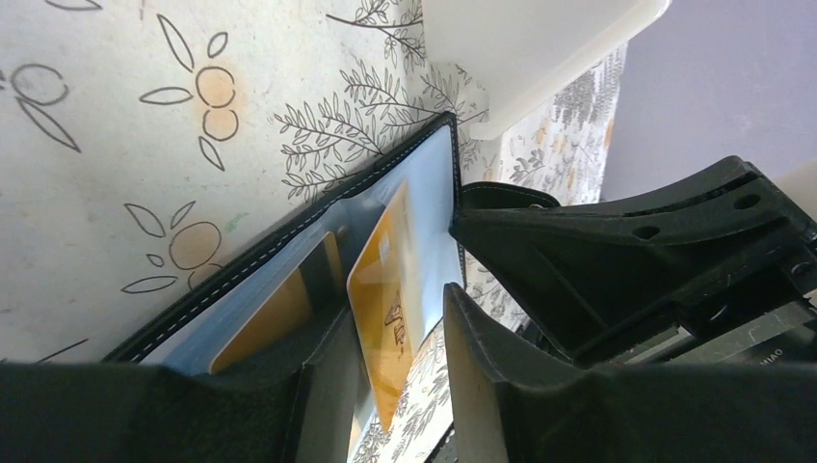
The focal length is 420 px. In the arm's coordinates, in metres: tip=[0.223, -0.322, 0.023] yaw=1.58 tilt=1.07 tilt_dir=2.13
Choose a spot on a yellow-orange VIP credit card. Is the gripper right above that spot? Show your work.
Yellow-orange VIP credit card: pixel (382, 288)
Spot straight below the gripper: (396, 285)
Offset right in the image ≈ -0.011 m
Offset up in the image ≈ 0.004 m
Image right, in the arm's axes = (cos(yaw), sin(yaw)) = (cos(1.58), sin(1.58)) = (-0.009, 1.000)
Image up, in the arm's axes = (-sin(yaw), cos(yaw)) = (-1.000, -0.009)
Move = offset right × image right + offset up × image up = -0.011 × (-0.009, 1.000) + 0.004 × (-1.000, -0.009) = (-0.004, -0.011) m
Target = tip + move = (0.223, -0.322) + (-0.004, -0.011) = (0.219, -0.333) m
Length of the move = √((-0.004)² + (-0.011)²) = 0.012 m
Lined up (within 0.02 m)? 0.012 < 0.02, so yes
